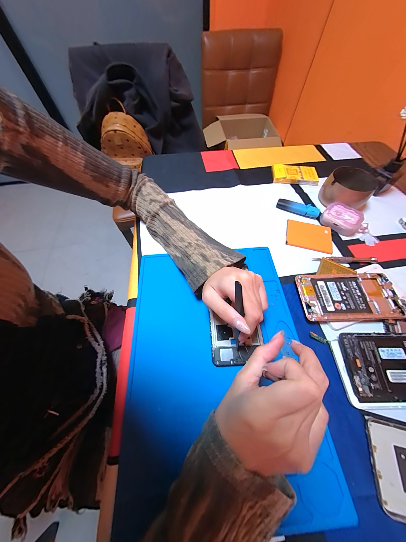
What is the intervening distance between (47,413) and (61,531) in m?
0.829

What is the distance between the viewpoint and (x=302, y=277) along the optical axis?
274mm

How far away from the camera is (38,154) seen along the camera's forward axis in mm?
193

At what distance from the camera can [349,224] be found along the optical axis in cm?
32.0

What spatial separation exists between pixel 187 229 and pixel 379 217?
404mm

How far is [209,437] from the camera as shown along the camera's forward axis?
0.152m

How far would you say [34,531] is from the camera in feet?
1.919

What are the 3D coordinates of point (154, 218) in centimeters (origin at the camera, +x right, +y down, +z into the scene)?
(-8.4, -9.0, 29.8)

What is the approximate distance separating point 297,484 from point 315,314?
7.09 inches

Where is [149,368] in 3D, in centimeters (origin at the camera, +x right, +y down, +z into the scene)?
(-7.0, 12.8, 22.8)

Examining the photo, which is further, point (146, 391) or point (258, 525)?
point (146, 391)

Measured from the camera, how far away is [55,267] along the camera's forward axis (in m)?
1.170

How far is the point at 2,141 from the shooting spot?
0.538 feet

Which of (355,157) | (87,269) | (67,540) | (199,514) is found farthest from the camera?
(87,269)

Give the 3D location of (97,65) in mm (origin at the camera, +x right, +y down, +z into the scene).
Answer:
(-428, -830, 705)

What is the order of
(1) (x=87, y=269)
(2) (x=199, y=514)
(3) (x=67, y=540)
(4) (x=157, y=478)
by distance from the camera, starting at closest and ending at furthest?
(2) (x=199, y=514) → (4) (x=157, y=478) → (3) (x=67, y=540) → (1) (x=87, y=269)

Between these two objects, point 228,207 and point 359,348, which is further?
point 228,207

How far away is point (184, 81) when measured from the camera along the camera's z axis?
0.783 m

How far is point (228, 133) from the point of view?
100.7 centimetres

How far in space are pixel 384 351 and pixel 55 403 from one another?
491mm

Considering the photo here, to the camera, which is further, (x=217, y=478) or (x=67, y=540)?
(x=67, y=540)

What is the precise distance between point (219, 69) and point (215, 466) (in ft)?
4.653

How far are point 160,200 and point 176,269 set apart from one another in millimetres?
121
